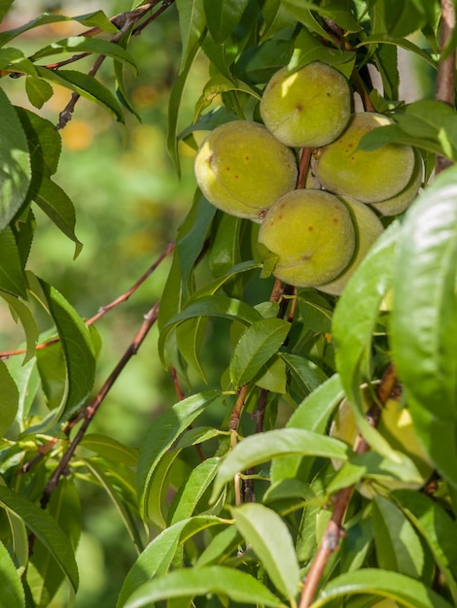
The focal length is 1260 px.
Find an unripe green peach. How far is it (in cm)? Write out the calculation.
Pixel: (391, 432)
Edges: (340, 403), (429, 476)
Span in the image = √((429 - 340)² + (476 - 403)²) = 115 px
True span ≈ 5.8 cm
Distance from the camera = focal length · true span / span in the image = 1260 · 5.8 / 115 = 63.5 cm
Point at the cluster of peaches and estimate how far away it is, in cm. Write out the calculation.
Pixel: (332, 178)
Edges: (262, 98), (361, 259)
Span in the image = √((361 - 262)² + (259 - 98)²) = 189 px
True span ≈ 12.2 cm
Distance from the camera = focal length · true span / span in the image = 1260 · 12.2 / 189 = 81.3 cm
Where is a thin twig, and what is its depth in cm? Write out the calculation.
Pixel: (343, 501)
Edges: (304, 606), (392, 365)
Span in the image = √((392 - 304)² + (606 - 365)²) = 257 px
True span ≈ 12.4 cm
Distance from the camera = focal length · true span / span in the image = 1260 · 12.4 / 257 = 60.8 cm
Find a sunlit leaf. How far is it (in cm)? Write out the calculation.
Pixel: (270, 545)
Edges: (246, 503), (296, 593)
Span in the image = √((296 - 246)² + (593 - 503)²) = 103 px
True span ≈ 4.8 cm
Distance from the camera = focal length · true span / span in the image = 1260 · 4.8 / 103 = 58.7 cm
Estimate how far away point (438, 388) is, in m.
0.489
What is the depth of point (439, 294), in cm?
48.2
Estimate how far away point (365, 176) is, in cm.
80.1
